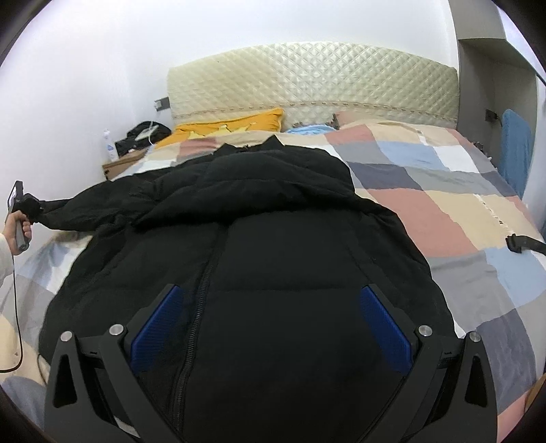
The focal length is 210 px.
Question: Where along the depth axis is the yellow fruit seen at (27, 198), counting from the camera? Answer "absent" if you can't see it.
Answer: absent

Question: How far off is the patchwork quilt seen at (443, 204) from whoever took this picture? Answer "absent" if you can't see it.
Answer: about 39.2 cm

